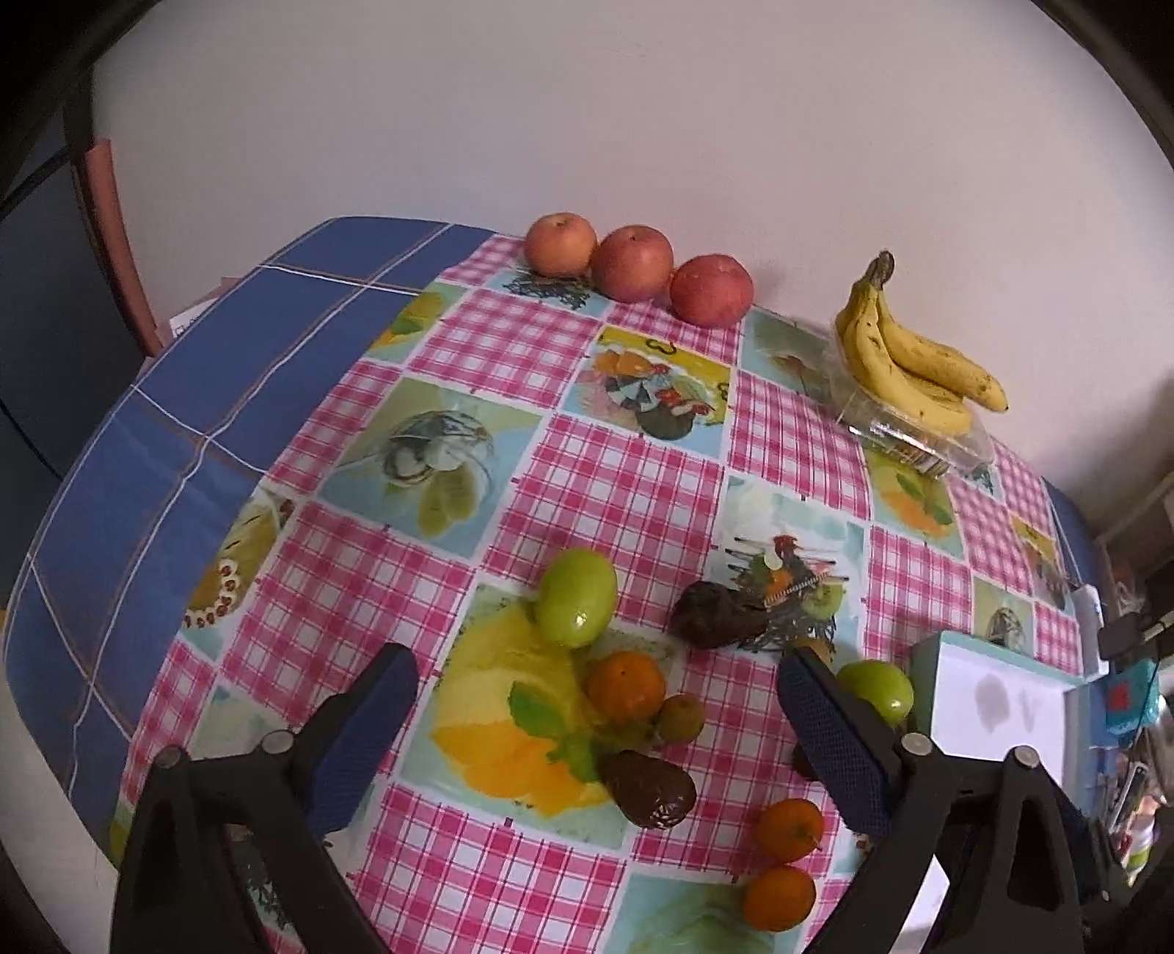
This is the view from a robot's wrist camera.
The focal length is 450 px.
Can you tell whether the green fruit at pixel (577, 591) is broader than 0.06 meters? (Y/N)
N
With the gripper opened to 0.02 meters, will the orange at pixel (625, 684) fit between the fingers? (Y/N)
N
